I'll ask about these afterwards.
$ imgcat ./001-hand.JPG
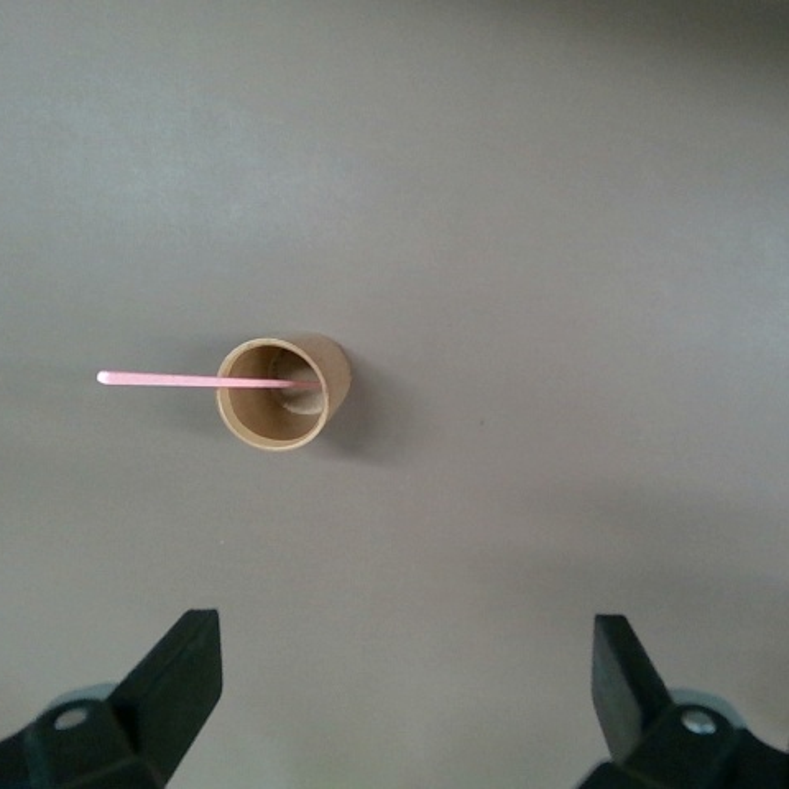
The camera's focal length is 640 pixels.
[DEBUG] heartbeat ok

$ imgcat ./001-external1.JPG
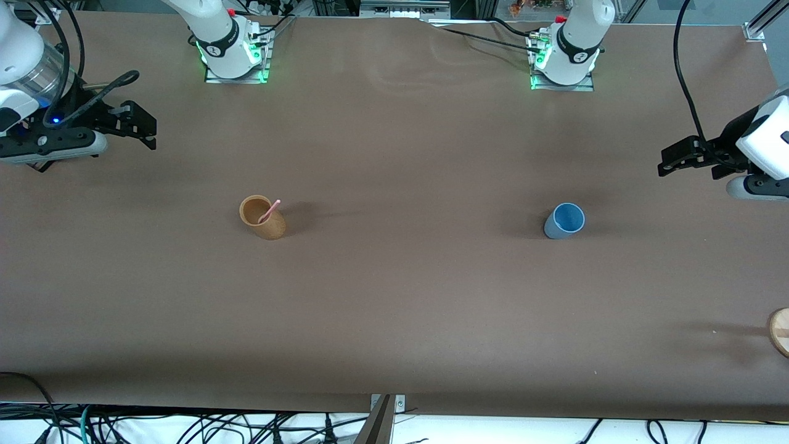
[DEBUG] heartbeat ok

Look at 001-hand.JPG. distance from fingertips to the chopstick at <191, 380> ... 309mm
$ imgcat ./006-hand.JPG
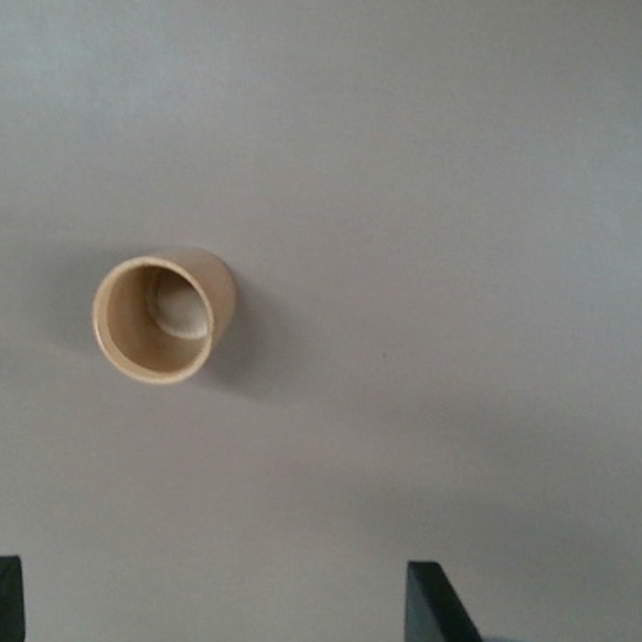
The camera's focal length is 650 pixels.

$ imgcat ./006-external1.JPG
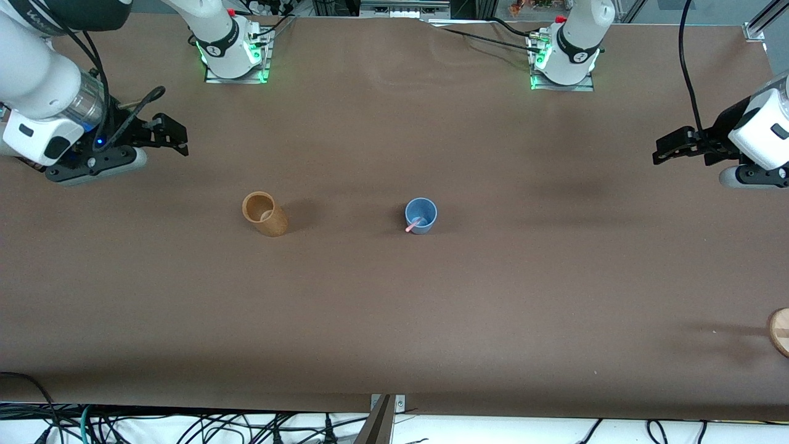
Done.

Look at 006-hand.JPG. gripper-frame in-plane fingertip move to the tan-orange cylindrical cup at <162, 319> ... left: 67mm; up: 33mm
